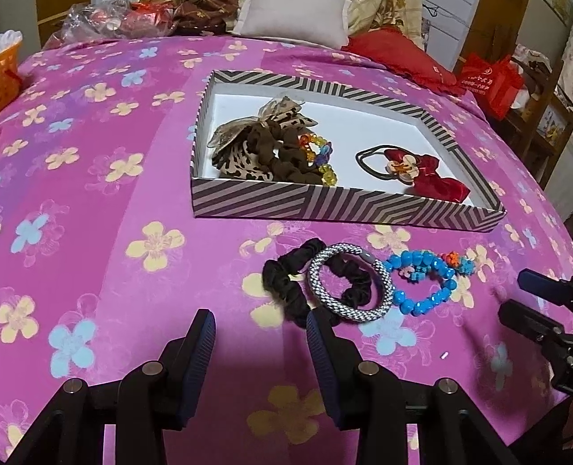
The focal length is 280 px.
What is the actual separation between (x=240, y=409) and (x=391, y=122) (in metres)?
0.407

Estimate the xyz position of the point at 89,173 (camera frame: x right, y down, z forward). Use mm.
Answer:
(-179, -58, 201)

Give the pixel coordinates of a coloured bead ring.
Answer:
(318, 156)

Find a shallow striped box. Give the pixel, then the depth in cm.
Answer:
(347, 209), 20.4 cm

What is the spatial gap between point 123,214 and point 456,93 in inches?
36.24

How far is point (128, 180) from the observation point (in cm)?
20.4

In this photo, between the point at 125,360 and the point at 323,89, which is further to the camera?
the point at 323,89

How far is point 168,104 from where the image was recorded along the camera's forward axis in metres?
0.297

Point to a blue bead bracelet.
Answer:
(425, 281)

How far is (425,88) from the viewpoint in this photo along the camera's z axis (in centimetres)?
64.4

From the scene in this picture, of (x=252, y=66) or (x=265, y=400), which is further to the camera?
(x=252, y=66)

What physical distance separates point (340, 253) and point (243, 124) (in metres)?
0.132

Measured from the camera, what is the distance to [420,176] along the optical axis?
0.255 meters

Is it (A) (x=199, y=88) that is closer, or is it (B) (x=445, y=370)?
(B) (x=445, y=370)

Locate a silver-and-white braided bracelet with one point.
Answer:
(351, 281)

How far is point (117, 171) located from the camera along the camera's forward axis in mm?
208

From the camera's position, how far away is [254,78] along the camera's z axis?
1.037ft

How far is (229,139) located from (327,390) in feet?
0.614

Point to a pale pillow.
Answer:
[293,18]

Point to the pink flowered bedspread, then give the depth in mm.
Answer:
(83,214), 173 mm

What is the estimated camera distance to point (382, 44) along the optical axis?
702 millimetres

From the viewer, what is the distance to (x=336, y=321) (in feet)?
0.527

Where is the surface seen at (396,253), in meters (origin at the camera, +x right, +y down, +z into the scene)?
(0.090, 0.016, 0.212)
